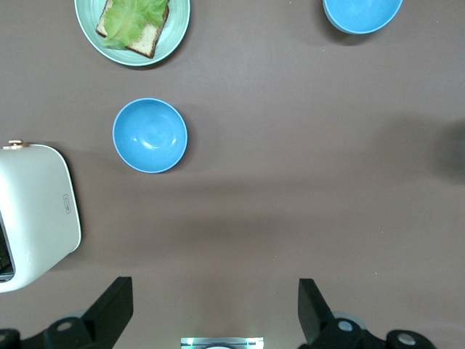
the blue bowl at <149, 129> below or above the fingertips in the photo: Above.
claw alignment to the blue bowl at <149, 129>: 156 millimeters to the left and 122 millimeters up.
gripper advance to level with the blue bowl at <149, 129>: 393 millimeters.
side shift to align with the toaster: 313 millimeters to the left.
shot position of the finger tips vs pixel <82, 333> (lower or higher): Higher.
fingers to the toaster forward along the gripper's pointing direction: 296 millimeters.
